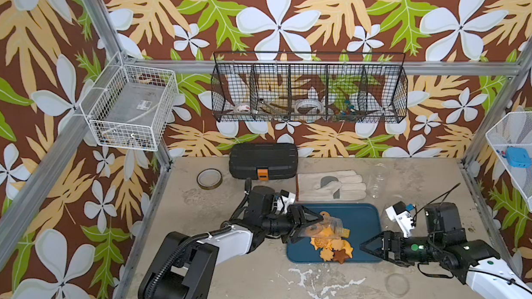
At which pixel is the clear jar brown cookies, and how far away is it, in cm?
(377, 184), 111.5 cm
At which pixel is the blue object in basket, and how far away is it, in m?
(517, 157), 0.878 m
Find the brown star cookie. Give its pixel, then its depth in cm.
(339, 255), 95.4 cm
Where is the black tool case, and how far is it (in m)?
(259, 161), 1.156 m
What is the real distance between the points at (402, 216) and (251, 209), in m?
0.364
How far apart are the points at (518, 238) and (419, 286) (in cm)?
37.7
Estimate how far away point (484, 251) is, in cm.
58.8
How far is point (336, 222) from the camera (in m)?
0.902
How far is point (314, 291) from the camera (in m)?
0.906
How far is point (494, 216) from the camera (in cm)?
112.5
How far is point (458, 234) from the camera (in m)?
0.643
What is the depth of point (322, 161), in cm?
124.6
